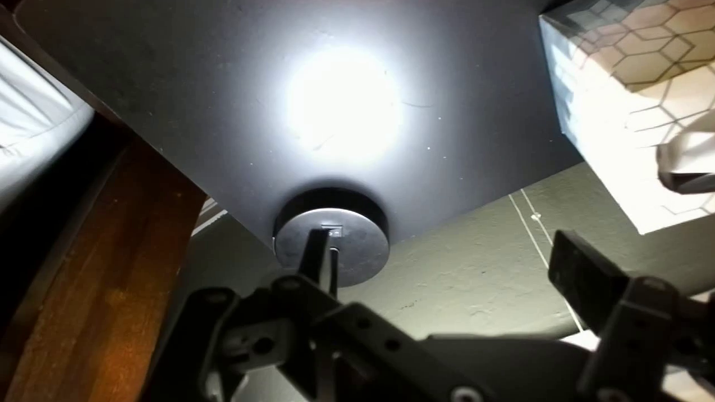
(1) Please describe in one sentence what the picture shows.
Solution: The picture shows a dark, flat surface with a bright patch of light, a round black object near its edge, a hexagon-patterned tissue box to the right, brown wood to the left, and black gripper parts in the foreground.
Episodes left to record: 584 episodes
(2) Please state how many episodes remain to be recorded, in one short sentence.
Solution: There are 584 episodes left to record.
(3) What's the depth of the spot at pixel (45, 44) in this frame?
Solution: The camera is 31.8 centimetres from the spot at pixel (45, 44).
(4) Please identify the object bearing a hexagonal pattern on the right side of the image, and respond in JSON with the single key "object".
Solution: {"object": "tissue box"}
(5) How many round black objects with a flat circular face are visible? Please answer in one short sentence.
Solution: There is one such object visible.
